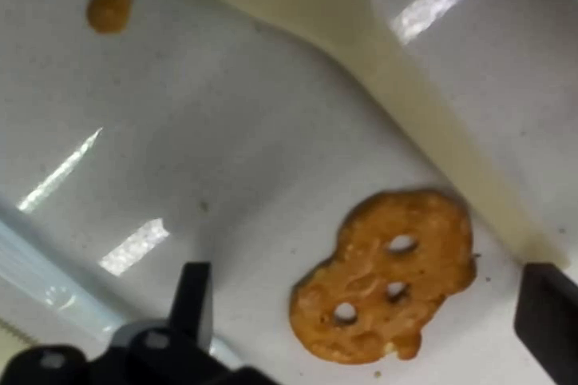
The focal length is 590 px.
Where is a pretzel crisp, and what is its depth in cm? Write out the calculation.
Location: (399, 264)
Edges: (327, 359), (447, 198)
Size in pixels = √((447 − 327)² + (359 − 198)²) = 201 px
True size ≈ 6.0 cm
Depth = focal length × true size / size in pixels = 590 × 6.0 / 201 = 17.6 cm
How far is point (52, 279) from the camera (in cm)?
16.3
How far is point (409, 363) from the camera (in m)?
0.18
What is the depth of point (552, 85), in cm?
14.4
